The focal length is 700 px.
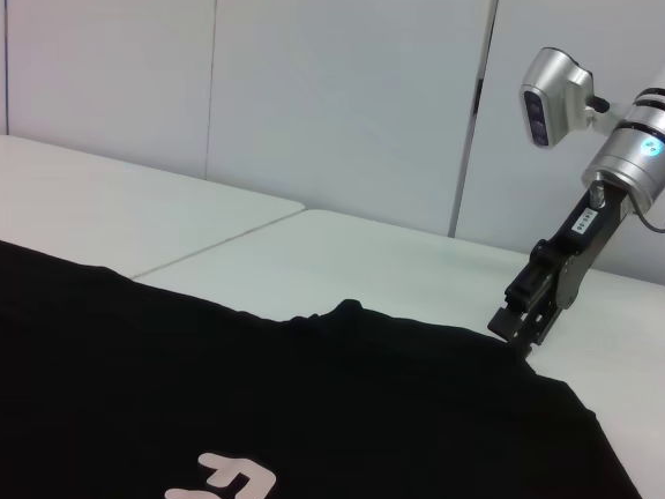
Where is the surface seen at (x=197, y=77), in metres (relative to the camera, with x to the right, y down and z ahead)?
(-0.181, -0.231, 0.945)

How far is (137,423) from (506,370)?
0.26 metres

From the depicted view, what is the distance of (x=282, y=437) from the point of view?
398 millimetres

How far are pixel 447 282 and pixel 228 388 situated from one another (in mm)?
328

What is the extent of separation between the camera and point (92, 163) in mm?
993

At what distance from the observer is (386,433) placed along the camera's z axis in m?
0.41

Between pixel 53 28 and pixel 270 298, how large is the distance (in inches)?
25.10

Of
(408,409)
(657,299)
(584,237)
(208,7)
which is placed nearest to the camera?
(408,409)

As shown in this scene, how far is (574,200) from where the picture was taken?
81.1cm

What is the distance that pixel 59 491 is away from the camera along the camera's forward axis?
0.33 m

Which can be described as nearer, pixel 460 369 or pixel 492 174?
pixel 460 369

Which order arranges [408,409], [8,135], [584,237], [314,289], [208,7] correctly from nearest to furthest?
[408,409]
[584,237]
[314,289]
[208,7]
[8,135]

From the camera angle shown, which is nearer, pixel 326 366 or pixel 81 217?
pixel 326 366

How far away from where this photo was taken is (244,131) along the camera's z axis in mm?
943

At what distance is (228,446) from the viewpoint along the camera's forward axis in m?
0.38

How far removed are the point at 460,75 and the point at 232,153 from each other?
0.32 metres

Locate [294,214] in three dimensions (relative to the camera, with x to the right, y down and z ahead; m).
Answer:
(-0.047, -0.045, 0.886)

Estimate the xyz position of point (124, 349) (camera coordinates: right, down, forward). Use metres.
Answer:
(-0.139, 0.067, 0.470)

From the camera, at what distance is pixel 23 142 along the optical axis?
3.481ft

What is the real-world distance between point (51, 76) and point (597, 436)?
90.5cm

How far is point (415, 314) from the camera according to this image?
617 mm

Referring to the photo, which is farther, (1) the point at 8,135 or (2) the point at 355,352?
(1) the point at 8,135

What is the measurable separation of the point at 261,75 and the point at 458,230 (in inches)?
12.68
